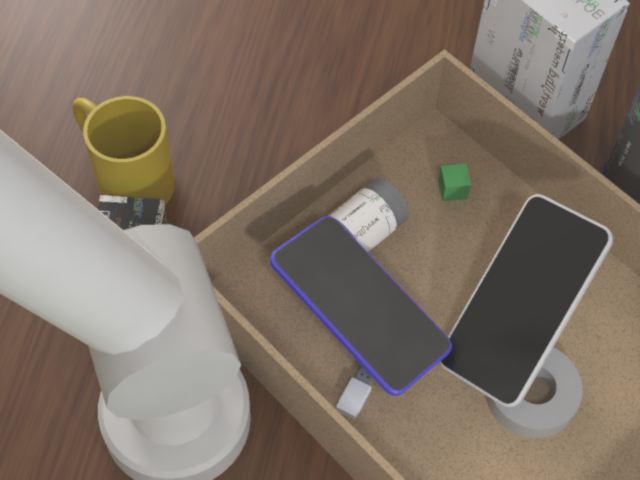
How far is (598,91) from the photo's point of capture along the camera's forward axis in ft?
3.343

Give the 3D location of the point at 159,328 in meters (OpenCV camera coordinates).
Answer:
(-0.094, 0.052, 0.648)

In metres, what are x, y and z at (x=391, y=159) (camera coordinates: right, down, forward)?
(0.063, -0.071, 0.971)

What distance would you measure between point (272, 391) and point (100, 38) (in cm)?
39.6

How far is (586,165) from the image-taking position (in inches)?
34.86

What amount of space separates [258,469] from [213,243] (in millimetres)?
177

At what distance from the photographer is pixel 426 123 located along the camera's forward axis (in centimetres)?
99.2

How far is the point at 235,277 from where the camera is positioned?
908mm

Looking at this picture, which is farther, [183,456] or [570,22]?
[570,22]

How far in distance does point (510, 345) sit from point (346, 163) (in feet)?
0.714

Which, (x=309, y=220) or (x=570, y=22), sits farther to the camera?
(x=309, y=220)

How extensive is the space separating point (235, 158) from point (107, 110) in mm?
126

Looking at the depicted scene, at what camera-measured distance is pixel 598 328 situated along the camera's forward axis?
0.892 meters

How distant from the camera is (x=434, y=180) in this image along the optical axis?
3.153 ft

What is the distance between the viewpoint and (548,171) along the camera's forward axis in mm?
925

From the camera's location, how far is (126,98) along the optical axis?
0.899 metres

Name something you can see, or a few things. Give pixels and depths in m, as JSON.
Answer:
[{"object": "mug", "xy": [125, 139], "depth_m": 0.945}, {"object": "USB stick", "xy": [355, 394], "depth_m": 0.849}]
